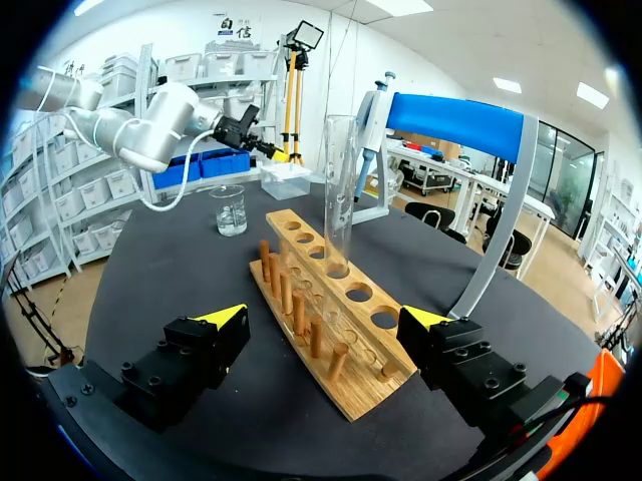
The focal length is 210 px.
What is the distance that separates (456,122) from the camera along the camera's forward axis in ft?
0.684

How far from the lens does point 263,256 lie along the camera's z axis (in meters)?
0.235

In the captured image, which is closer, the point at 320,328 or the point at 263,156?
the point at 320,328

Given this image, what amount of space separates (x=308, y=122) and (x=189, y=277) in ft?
8.138

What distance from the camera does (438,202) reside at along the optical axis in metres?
2.866

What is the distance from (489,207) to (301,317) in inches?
130.88

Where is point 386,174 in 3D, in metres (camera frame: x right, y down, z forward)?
(0.132, -0.127, 0.431)

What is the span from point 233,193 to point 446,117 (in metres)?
0.375

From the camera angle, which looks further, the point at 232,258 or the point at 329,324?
the point at 232,258

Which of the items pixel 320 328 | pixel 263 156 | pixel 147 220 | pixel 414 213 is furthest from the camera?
pixel 263 156

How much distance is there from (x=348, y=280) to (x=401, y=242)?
0.827 feet

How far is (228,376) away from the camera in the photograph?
15.7 centimetres

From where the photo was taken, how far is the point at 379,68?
2.386 metres

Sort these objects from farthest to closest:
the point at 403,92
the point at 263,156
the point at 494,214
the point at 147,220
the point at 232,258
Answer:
1. the point at 403,92
2. the point at 494,214
3. the point at 263,156
4. the point at 147,220
5. the point at 232,258

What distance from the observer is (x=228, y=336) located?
0.078 metres

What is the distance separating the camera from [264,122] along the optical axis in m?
1.544

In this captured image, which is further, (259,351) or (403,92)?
(403,92)

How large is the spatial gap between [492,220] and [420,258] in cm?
93.5

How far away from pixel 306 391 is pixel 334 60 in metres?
2.989

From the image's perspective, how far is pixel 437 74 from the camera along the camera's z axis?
3015 millimetres

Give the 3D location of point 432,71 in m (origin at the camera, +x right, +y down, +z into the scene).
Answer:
(2.176, -3.288, 2.919)

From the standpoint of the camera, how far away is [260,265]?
289 millimetres

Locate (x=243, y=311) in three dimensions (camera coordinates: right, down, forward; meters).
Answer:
(-0.042, 0.040, 0.098)
